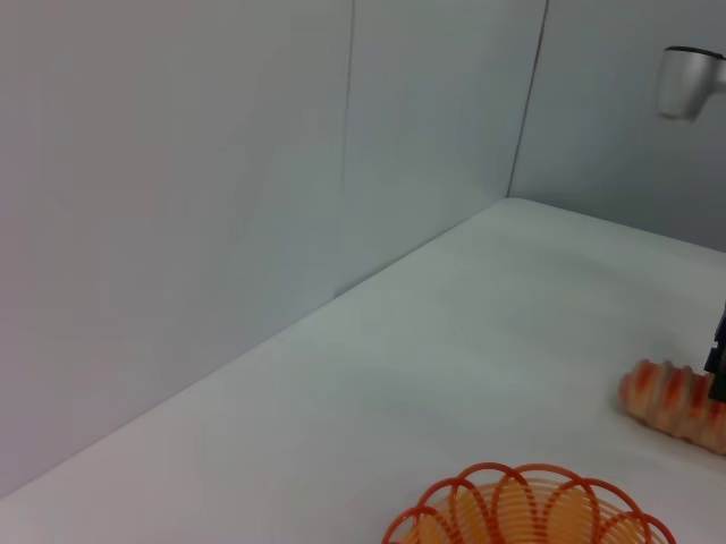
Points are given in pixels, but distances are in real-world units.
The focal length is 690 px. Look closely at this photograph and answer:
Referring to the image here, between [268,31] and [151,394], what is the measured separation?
0.252 meters

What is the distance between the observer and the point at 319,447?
17.72 inches

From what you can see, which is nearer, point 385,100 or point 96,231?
point 96,231

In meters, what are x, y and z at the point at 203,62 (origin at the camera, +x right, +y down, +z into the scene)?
(-0.090, -0.126, 0.412)

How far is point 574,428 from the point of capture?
486 mm

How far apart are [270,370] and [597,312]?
1.023 ft

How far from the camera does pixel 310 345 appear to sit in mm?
556

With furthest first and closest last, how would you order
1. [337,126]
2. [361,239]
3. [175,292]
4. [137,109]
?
[361,239] → [337,126] → [175,292] → [137,109]

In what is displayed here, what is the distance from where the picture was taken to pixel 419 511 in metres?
0.354

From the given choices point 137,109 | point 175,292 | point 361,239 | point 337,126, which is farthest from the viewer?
point 361,239

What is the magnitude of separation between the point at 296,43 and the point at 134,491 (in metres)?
0.306

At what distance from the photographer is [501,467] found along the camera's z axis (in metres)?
0.387

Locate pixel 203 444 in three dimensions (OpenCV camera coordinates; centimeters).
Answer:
(-9.7, 10.9, 44.4)

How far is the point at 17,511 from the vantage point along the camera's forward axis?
15.22 inches

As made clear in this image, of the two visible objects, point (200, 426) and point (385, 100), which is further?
point (385, 100)

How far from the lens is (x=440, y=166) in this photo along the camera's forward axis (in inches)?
28.15

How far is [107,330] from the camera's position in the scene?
0.416 meters

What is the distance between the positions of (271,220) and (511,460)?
23.7 cm

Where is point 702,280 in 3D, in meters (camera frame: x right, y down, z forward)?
(0.355, 0.006, 0.715)

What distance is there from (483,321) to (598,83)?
14.97 inches

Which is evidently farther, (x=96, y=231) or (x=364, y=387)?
(x=364, y=387)

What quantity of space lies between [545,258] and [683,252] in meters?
0.168

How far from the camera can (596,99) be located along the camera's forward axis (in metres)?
0.827
